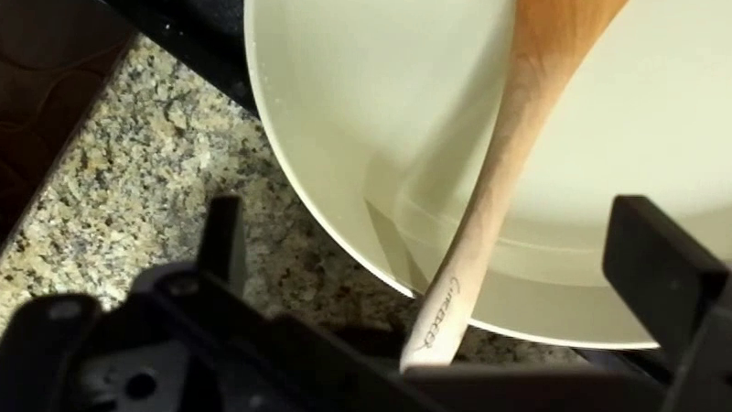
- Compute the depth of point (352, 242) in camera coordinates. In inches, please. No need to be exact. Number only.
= 12
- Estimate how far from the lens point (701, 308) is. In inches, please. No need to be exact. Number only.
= 5
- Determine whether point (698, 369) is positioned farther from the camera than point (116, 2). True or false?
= False.
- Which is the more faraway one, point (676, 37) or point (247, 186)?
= point (247, 186)
